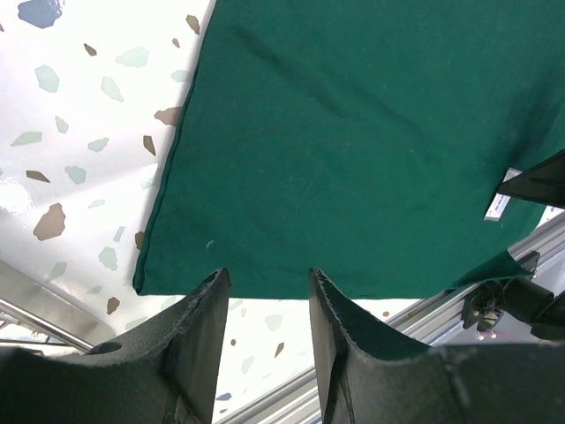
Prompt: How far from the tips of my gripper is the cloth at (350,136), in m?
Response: 0.160m

